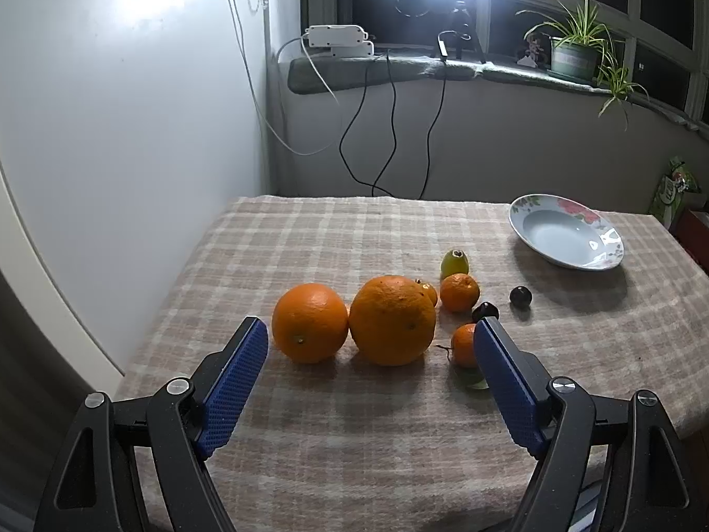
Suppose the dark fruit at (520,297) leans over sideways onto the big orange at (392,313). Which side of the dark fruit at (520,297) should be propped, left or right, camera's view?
left
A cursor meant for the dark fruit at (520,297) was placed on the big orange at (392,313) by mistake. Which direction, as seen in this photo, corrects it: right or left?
right
